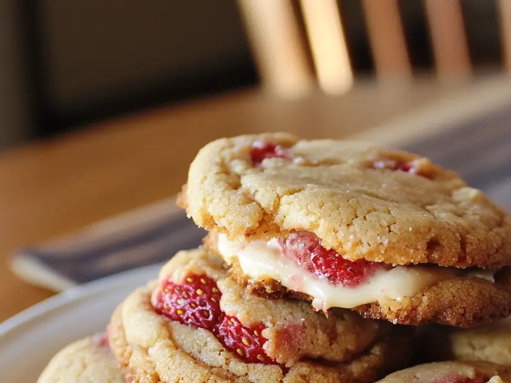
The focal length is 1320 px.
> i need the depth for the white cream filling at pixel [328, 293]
319 mm from the camera.
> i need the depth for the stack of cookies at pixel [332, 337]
327 mm from the camera.
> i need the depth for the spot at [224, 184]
326 mm from the camera.
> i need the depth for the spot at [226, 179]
329 mm from the camera.
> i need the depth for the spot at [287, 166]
337 mm from the camera.
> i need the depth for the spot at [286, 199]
315 mm from the camera.
